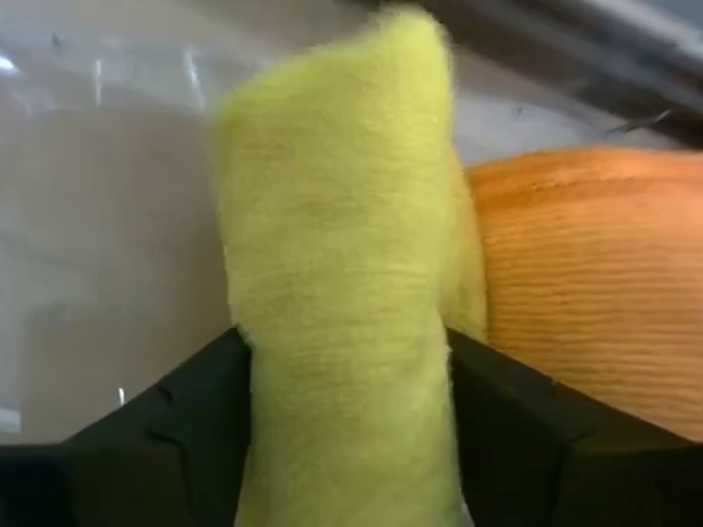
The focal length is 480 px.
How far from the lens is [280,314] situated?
0.087 m

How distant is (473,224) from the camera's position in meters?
0.113

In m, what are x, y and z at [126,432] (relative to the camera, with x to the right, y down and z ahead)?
(-0.029, 0.022, 0.058)

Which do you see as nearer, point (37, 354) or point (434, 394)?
point (434, 394)

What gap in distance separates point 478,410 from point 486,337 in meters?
0.030

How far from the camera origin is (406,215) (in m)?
0.086

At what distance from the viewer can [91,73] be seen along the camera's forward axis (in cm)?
12.6

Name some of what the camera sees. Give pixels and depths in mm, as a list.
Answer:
- yellow towel roll (339,251): 85 mm
- orange towel roll (633,278): 102 mm

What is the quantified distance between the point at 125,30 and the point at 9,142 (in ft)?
0.148

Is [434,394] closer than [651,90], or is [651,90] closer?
[434,394]

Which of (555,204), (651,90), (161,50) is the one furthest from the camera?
(651,90)

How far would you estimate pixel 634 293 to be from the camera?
0.102 m

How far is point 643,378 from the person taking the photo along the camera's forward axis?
0.099 metres

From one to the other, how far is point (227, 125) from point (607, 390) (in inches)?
3.65

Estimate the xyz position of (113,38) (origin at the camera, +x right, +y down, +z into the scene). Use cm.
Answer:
(-6.8, -6.4, 12.8)

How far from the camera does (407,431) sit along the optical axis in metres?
0.083

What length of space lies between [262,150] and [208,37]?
69 millimetres

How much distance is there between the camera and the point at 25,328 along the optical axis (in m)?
0.121
